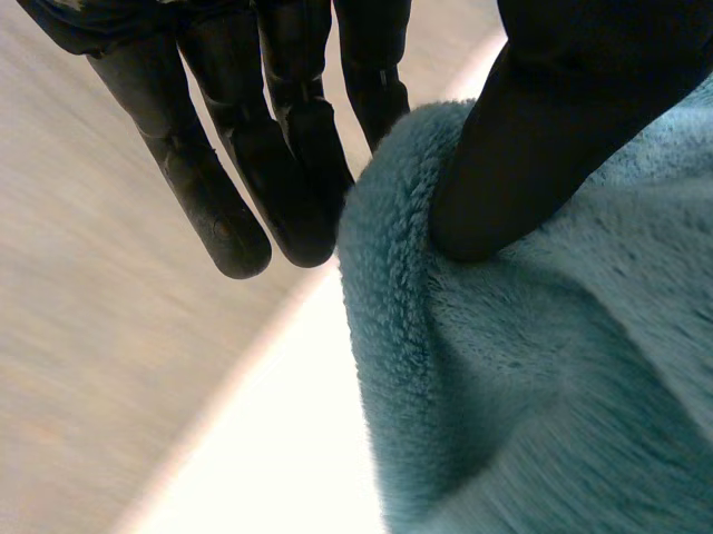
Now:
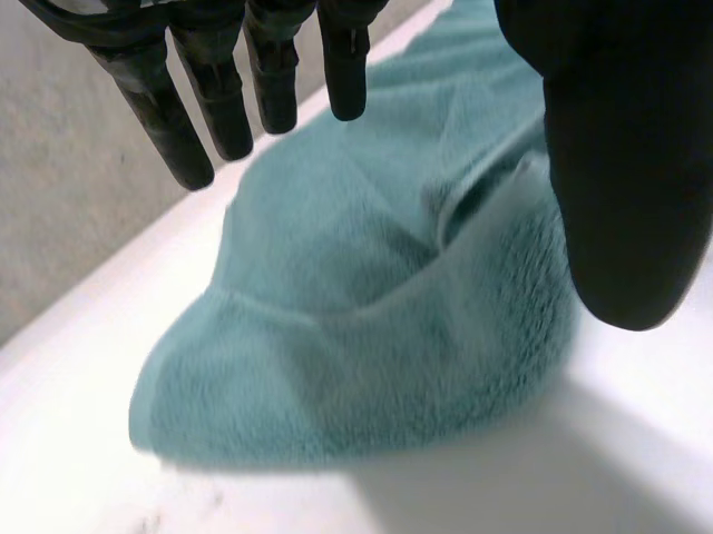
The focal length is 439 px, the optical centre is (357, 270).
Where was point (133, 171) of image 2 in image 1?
[173, 399]
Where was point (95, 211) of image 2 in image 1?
[136, 462]
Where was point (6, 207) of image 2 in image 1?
[26, 493]
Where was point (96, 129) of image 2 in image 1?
[125, 364]
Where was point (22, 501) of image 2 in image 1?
out of view
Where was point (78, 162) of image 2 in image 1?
[109, 409]
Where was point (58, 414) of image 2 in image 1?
out of view
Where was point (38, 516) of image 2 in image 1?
out of view
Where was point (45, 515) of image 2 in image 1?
out of view
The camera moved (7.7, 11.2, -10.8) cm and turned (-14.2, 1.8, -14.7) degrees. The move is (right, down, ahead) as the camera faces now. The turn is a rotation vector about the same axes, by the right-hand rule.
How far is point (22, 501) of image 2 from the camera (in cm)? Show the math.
Same point in image 1: out of view, so can't triangulate
Depth ≈ 31.1 cm
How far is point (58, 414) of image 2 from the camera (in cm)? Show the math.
Same point in image 1: out of view, so can't triangulate
Depth ≈ 37.6 cm
